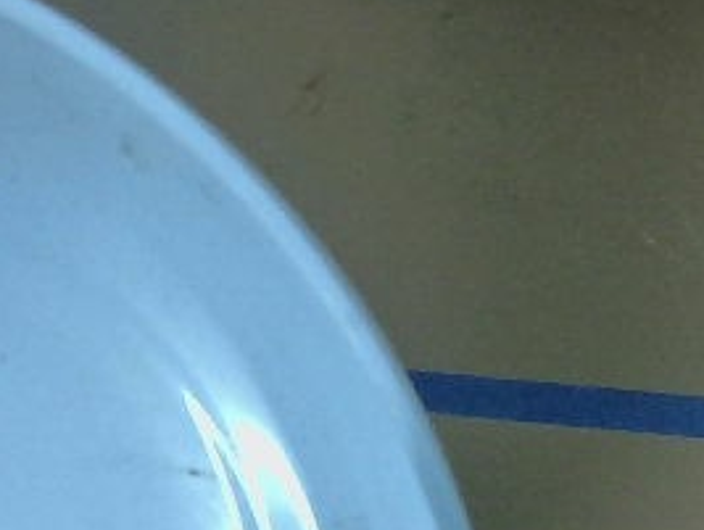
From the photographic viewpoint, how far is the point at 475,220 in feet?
0.875

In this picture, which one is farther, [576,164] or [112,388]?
[576,164]

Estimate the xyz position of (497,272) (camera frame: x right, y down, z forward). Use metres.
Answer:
(0.032, 0.002, 0.269)

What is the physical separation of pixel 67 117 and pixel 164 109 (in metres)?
0.060

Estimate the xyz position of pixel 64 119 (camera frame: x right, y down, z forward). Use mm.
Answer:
(-37, -19, 161)

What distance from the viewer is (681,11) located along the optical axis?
0.834 ft

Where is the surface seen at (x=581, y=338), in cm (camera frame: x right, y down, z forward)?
(5.1, 1.6, 27.2)

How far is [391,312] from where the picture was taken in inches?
10.74

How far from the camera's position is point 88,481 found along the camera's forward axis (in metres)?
0.179

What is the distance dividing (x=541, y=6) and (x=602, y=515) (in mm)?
116

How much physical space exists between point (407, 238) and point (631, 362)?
0.058 metres

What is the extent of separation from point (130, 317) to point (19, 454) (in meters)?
0.028

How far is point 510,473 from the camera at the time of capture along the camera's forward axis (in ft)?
0.919

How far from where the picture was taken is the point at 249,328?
0.168m

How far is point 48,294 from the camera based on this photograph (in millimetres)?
173

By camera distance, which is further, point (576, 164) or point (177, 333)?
point (576, 164)

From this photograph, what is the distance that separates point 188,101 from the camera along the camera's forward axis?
26.4 centimetres

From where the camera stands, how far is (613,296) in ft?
0.883

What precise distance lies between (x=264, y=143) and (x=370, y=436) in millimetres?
114

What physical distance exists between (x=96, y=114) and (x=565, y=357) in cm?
14.5

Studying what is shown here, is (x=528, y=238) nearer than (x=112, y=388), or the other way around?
(x=112, y=388)
